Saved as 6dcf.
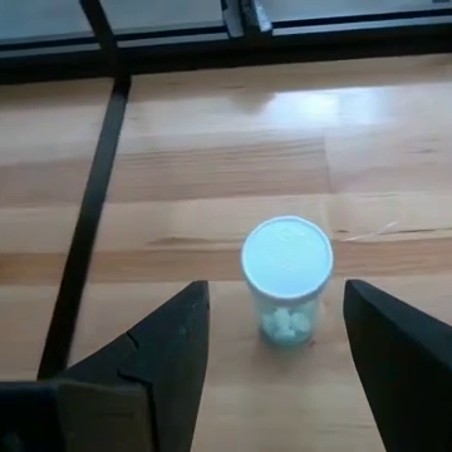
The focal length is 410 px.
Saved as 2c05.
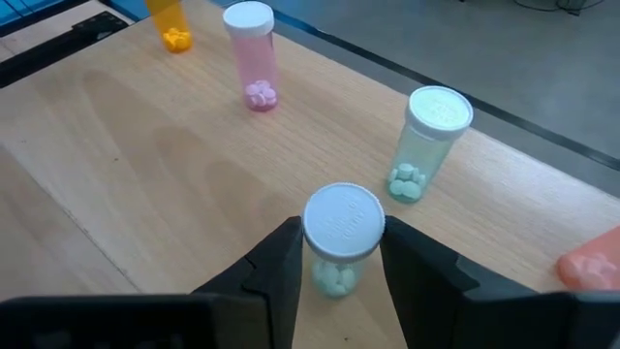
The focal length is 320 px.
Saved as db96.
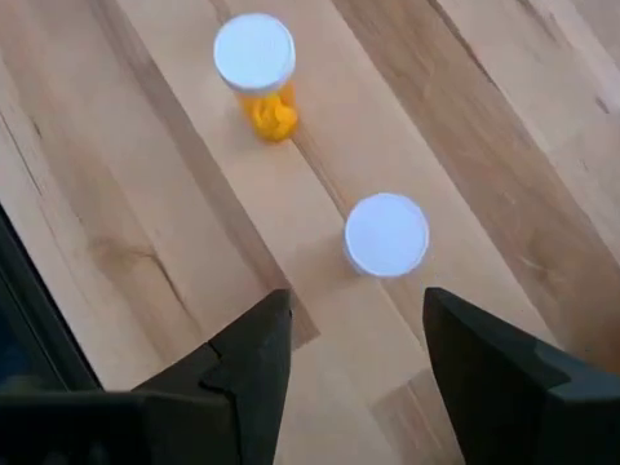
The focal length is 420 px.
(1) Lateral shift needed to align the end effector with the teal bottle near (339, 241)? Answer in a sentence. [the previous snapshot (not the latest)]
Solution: The lateral offset of the teal bottle near (339, 241) from the gripper fingertips is 0.4cm left.
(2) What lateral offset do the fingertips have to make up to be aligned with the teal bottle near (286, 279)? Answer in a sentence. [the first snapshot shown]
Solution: Lining my fingers up with the teal bottle near (286, 279) takes a sideways move of 0.1cm right.
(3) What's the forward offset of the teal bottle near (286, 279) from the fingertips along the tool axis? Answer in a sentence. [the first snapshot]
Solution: The axial distance from the jaws to the teal bottle near (286, 279) is 0.6cm.
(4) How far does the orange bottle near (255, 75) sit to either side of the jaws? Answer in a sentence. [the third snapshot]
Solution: The arm's lateral step to align the jaws with the orange bottle near (255, 75) is 3.3cm left.
